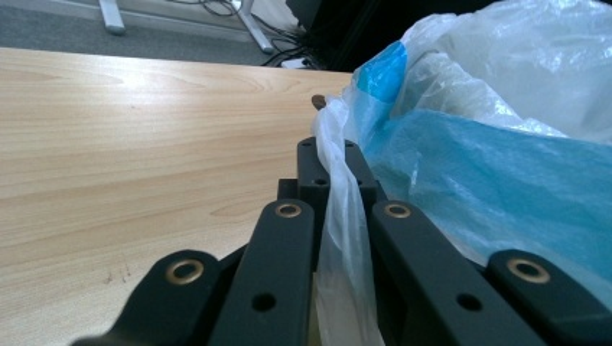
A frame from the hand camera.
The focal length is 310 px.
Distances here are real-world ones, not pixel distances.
- the point at column 388, row 205 / the point at column 238, row 46 distance: 180.2 centimetres
- the point at column 368, row 291 depth estimate: 7.7 centimetres
- the point at column 350, row 156 distance from the point at column 357, row 23: 157.6 centimetres
- the point at column 306, row 52 or the point at column 65, row 144 farther away: the point at column 306, row 52
- camera depth of the point at column 238, row 46: 169.7 centimetres
